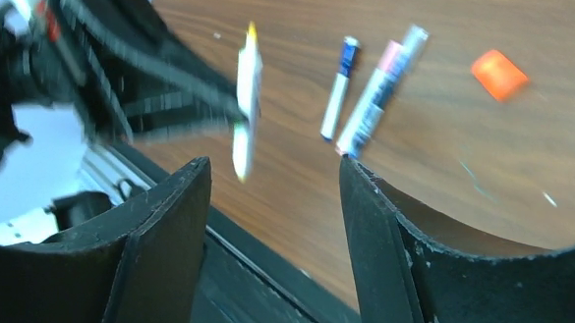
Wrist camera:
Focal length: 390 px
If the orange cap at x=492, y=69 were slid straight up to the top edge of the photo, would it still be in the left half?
no
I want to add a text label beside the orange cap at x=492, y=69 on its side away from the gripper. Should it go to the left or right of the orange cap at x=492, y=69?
right
